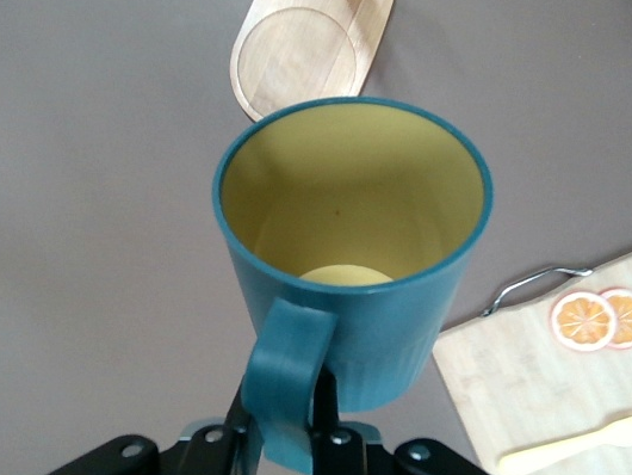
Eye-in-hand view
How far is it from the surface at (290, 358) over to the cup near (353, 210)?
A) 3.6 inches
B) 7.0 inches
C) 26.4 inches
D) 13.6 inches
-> A)
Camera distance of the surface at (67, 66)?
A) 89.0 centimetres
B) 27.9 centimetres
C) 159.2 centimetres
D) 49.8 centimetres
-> D)
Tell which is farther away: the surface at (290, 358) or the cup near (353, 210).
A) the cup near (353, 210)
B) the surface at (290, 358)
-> A)
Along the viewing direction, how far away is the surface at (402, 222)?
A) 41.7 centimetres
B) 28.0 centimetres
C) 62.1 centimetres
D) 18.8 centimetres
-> D)
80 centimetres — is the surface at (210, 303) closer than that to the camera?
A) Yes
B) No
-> A)
